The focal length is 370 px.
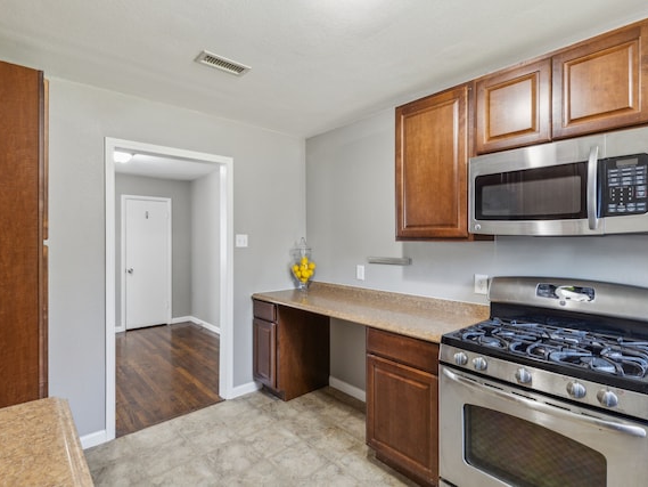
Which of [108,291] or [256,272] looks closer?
[108,291]

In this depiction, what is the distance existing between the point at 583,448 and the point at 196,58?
2.51 metres

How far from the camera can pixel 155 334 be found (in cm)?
506

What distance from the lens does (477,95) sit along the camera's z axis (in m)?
1.95

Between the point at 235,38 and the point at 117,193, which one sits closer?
the point at 235,38

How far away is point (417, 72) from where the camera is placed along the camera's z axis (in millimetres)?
2245

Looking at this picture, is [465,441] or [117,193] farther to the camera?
[117,193]

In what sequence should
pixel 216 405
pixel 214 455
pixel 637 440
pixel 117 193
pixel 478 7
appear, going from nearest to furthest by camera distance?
pixel 637 440, pixel 478 7, pixel 214 455, pixel 216 405, pixel 117 193

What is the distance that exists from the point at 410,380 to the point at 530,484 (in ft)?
2.10

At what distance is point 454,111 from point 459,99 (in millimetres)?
61

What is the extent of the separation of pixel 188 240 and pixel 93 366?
3637mm

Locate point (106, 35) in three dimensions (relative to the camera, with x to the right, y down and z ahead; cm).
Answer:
(-108, -103, 180)

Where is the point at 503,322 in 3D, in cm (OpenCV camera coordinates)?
(98, 43, 202)

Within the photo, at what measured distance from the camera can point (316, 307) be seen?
2564 millimetres

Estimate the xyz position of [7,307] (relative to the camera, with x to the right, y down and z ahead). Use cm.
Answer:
(-123, 25, 140)

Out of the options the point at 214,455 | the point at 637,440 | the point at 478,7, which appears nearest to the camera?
the point at 637,440

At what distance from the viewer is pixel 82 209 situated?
2.36 m

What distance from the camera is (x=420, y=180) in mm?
2184

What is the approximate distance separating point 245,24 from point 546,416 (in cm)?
209

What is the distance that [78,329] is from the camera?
2355mm

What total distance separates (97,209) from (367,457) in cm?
235

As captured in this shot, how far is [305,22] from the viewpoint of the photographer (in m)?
1.71

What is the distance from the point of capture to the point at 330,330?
333 centimetres
